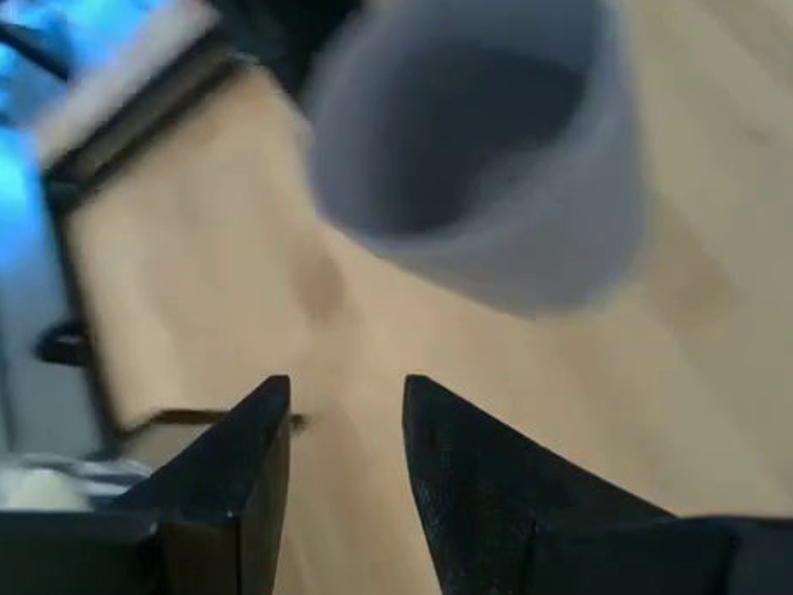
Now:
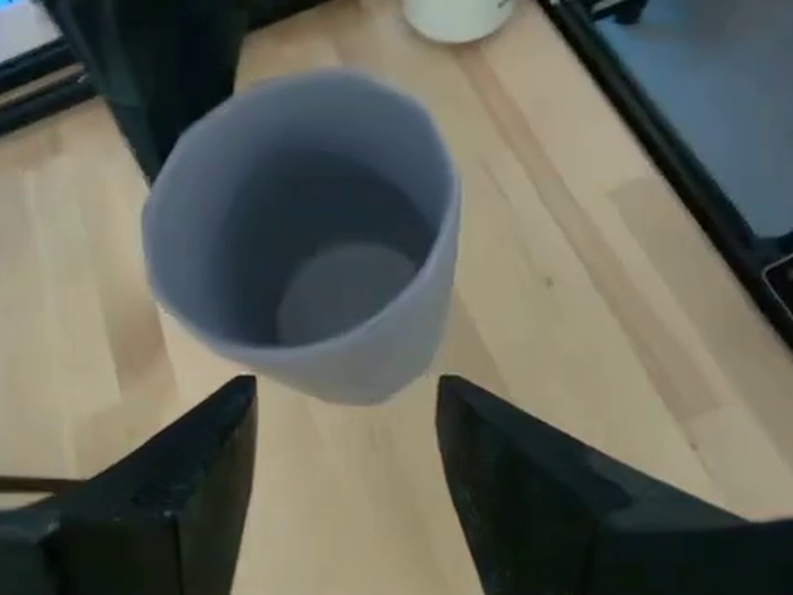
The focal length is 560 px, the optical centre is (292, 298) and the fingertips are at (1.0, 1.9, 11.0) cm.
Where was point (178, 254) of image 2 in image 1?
[342, 173]
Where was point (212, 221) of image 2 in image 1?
[367, 140]
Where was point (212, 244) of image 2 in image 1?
[370, 161]
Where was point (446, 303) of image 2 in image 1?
[636, 180]
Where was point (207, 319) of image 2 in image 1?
[368, 219]
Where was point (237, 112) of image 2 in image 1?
[392, 23]
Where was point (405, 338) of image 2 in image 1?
[584, 218]
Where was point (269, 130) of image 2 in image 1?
[426, 30]
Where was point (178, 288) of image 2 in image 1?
[342, 202]
